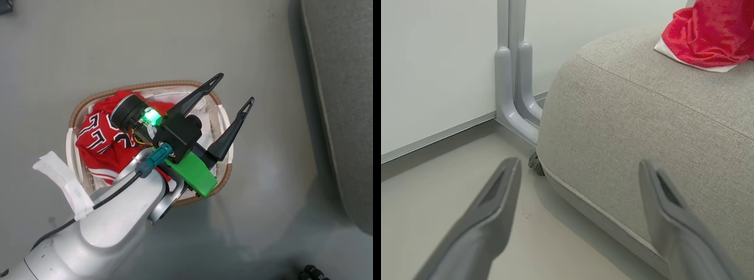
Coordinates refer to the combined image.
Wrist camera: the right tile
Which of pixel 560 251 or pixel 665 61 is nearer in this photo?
pixel 665 61

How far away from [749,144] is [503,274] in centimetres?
41.2

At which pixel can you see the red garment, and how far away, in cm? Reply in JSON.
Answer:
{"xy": [729, 22], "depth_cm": 38.2}

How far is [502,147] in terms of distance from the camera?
73.3 centimetres

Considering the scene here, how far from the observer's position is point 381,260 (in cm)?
46.8

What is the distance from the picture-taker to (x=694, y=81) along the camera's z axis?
38.2 centimetres

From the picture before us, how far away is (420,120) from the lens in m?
0.583

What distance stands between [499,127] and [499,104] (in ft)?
0.303

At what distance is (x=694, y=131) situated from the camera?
0.351 m

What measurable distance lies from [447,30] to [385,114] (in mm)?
189

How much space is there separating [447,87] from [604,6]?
53.5cm

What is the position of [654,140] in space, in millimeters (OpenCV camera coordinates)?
(112, 0, 375)

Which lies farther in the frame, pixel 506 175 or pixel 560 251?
pixel 560 251

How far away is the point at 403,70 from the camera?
0.513 metres

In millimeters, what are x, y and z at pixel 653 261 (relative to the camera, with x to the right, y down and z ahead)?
(138, 193, 456)

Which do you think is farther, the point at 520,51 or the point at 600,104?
the point at 520,51

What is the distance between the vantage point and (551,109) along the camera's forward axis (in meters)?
0.491

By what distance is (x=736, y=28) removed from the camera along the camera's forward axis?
382 millimetres
